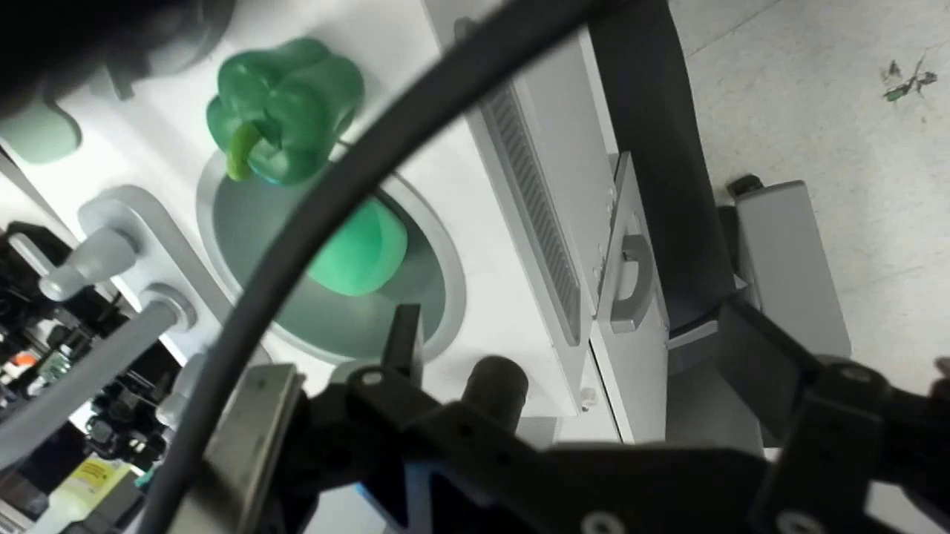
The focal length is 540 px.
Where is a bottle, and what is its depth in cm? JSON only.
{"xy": [496, 390], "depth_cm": 29.2}
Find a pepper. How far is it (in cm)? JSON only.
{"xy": [297, 103], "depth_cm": 19.5}
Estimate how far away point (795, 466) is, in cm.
8.0
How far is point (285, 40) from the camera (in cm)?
23.3
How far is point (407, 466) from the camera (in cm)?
9.5
